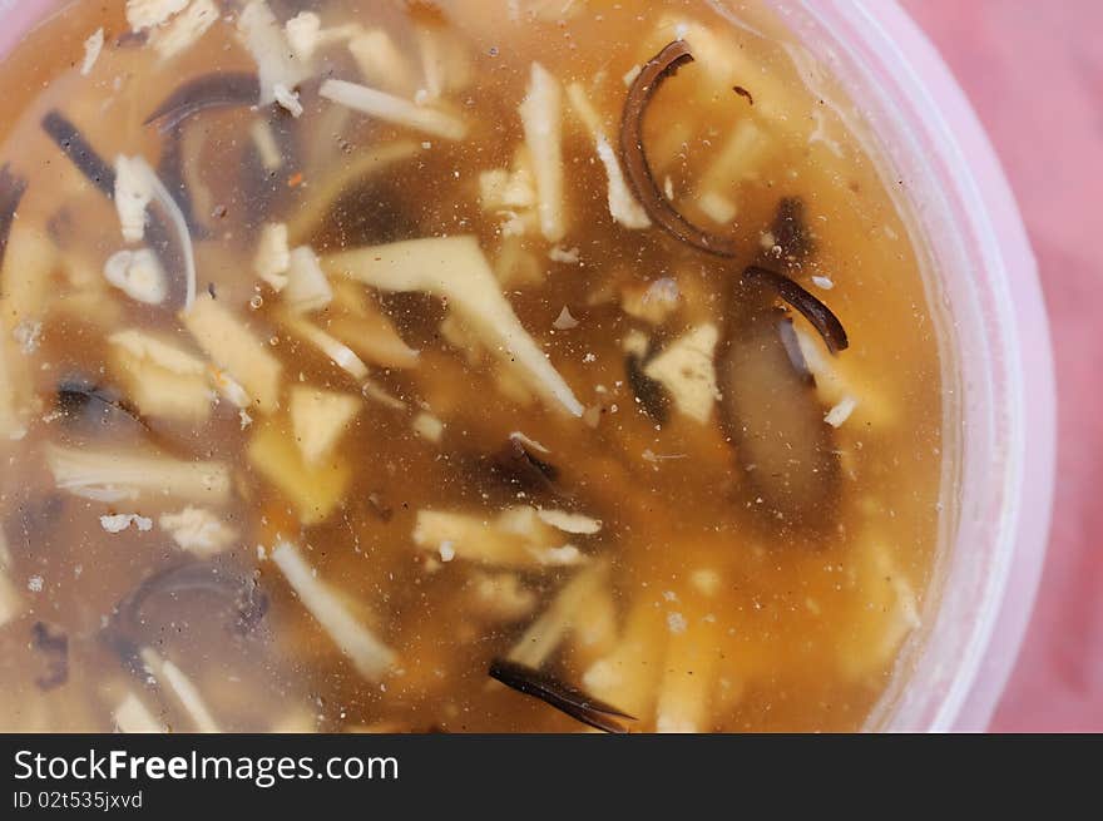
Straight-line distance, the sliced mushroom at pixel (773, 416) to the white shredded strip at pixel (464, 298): 1.4 inches.
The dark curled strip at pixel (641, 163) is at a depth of 6.3 inches.
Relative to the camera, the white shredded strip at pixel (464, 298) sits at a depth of 6.4 inches.
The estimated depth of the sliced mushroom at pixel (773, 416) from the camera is 6.3 inches.
